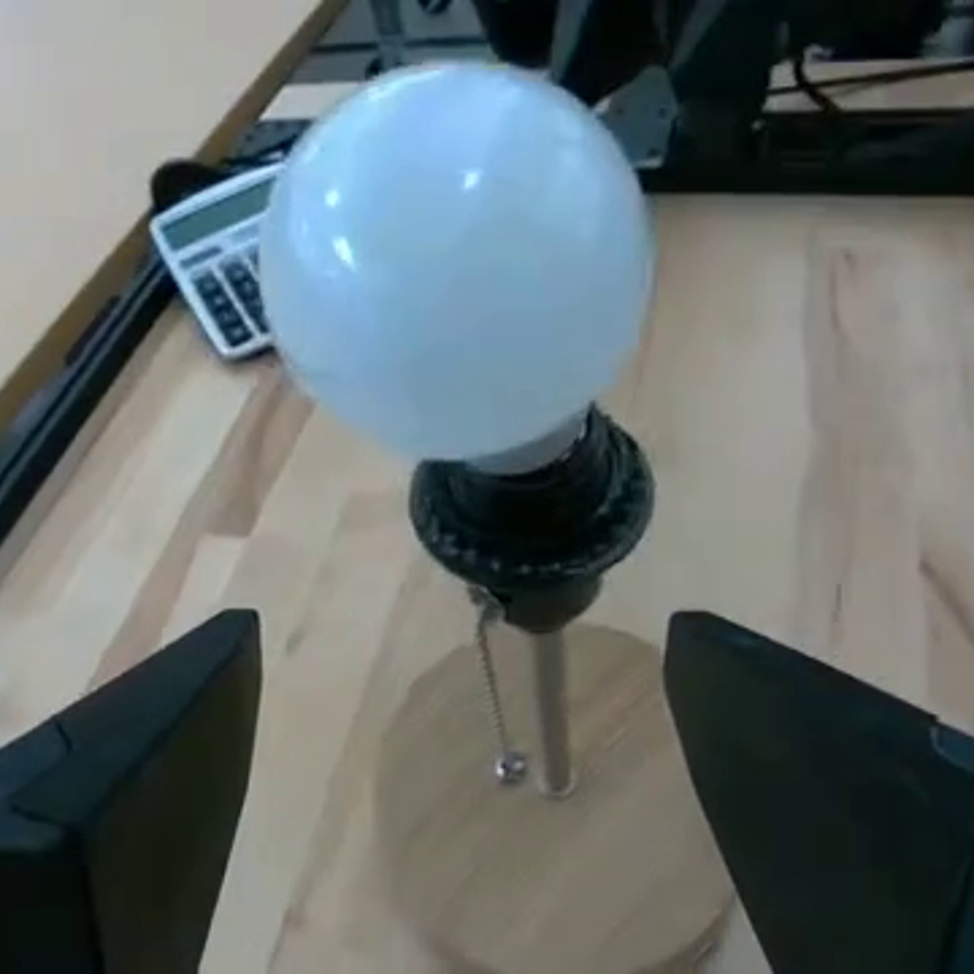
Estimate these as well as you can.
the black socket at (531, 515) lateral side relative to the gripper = right
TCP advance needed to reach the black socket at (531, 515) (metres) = 0.077
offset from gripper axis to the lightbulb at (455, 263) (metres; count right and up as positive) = [-0.001, 0.044]
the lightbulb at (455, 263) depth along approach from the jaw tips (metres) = 0.026
